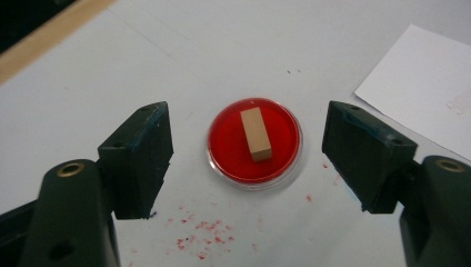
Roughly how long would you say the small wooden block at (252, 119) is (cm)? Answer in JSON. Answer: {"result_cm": 3.9}
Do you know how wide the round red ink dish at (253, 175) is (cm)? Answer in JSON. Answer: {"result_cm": 7.6}
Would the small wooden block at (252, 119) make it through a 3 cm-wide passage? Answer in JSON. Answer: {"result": true}
